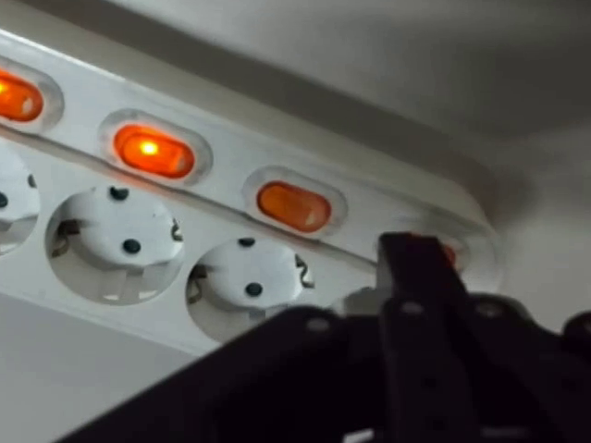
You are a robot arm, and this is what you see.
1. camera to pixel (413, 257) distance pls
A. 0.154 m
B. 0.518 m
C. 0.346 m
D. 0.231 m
A
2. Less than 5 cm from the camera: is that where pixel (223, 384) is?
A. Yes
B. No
B
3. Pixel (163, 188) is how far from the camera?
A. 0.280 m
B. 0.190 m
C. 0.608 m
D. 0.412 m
B
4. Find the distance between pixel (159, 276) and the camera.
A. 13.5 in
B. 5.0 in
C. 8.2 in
C
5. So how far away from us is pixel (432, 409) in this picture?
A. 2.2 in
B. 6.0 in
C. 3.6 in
C
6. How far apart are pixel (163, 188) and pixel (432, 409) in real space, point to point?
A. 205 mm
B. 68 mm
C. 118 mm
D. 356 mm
C
